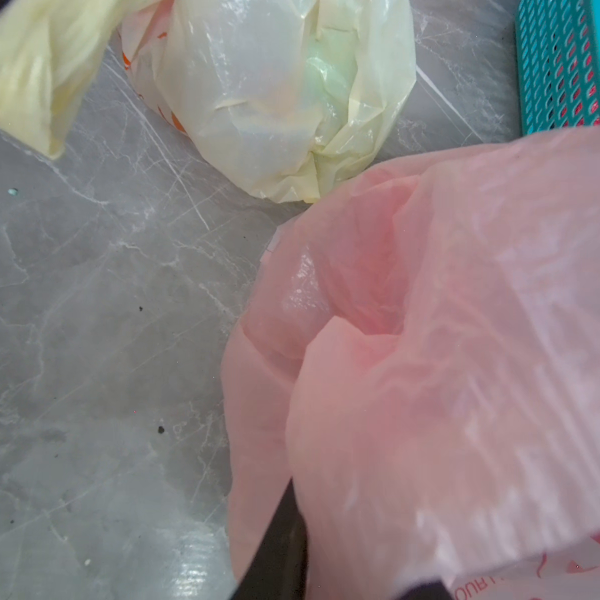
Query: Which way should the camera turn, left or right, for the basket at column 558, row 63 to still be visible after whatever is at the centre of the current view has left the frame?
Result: right
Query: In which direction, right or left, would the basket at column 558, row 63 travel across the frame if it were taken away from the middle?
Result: right
